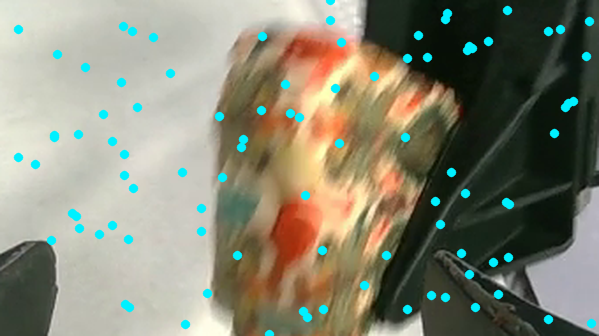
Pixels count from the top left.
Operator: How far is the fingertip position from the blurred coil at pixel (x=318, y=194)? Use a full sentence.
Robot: The blurred coil at pixel (x=318, y=194) is located 25 millimeters from the end effector's fingertips.
